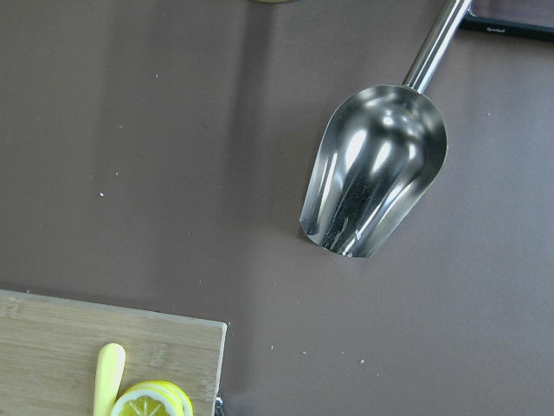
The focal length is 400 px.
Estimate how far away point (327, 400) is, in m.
0.356
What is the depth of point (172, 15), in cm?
36.6
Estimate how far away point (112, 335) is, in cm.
34.6
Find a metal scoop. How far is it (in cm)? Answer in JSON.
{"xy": [382, 153], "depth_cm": 33.5}
